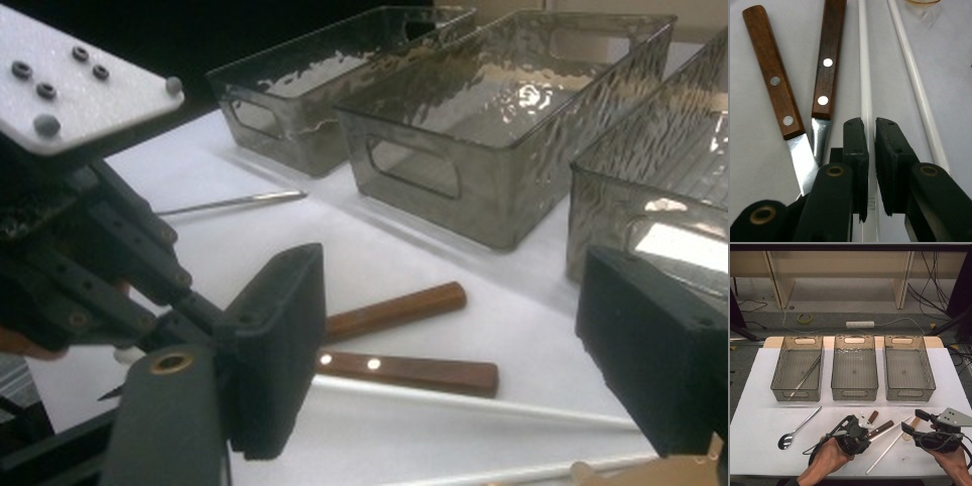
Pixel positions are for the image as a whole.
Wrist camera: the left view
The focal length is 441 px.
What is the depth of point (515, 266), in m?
0.276
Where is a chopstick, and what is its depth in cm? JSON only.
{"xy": [490, 405], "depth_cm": 20.7}
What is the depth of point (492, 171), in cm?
25.0
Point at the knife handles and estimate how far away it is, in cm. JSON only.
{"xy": [409, 371], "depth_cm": 21.6}
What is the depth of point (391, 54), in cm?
41.2
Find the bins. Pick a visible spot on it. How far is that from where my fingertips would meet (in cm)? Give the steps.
Where the fingertips would meet: pixel (446, 268), depth ≈ 11.2 cm
Bins: pixel (490, 122), depth ≈ 43.5 cm
Ahead = object depth - fingertip depth = 43.5 - 11.2 = 32.3 cm
Right of the fingertips ≈ 6.9 cm
Down from the fingertips ≈ -12.6 cm
Straight-line distance = √(ahead² + right² + down²) = √(32.3² + 6.9² + (-12.6)²) = 35.4 cm
